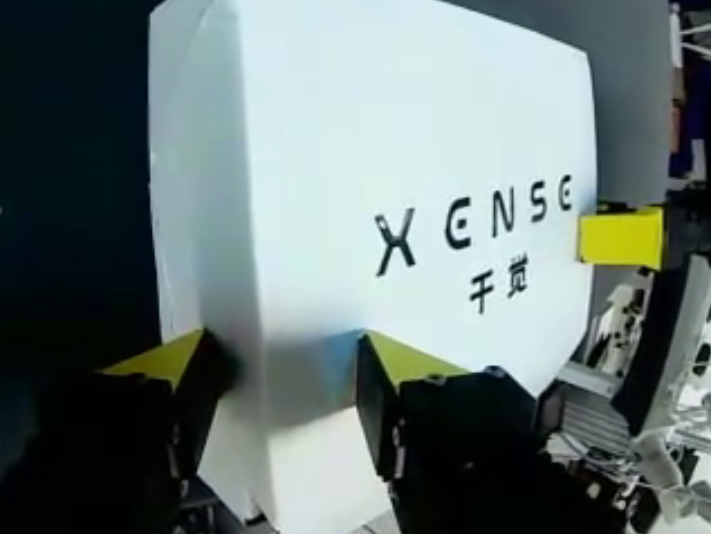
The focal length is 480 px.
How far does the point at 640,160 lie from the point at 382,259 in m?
0.432

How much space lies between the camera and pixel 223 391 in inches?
4.24

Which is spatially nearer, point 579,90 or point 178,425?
point 178,425

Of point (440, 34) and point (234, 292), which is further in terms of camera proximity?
point (440, 34)

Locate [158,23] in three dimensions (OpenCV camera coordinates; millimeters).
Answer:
(-47, -58, 96)

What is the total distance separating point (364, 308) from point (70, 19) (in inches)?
4.05

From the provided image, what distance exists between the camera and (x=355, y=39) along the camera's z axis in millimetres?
98

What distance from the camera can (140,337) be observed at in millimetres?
128

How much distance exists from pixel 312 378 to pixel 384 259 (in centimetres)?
3.3

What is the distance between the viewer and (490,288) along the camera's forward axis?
150 mm

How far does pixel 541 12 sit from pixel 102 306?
0.866 ft

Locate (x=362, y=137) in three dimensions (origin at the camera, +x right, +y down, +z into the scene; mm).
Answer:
(2, -29, 103)

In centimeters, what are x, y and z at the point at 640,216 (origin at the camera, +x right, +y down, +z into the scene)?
(12.2, -1.5, 17.6)

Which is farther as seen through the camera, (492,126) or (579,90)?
(579,90)

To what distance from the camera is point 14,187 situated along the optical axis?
0.307 feet

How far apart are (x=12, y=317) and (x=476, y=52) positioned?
153 mm

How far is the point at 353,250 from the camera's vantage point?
4.21 inches

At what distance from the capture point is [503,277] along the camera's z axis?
15.5 cm

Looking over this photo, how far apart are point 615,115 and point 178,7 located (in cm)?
37.0

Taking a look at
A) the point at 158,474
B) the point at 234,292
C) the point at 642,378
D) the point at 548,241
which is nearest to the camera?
the point at 158,474

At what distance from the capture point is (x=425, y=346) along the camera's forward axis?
13.2 centimetres

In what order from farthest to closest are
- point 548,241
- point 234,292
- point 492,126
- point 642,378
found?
point 642,378 → point 548,241 → point 492,126 → point 234,292

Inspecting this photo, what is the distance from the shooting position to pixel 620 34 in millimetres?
332
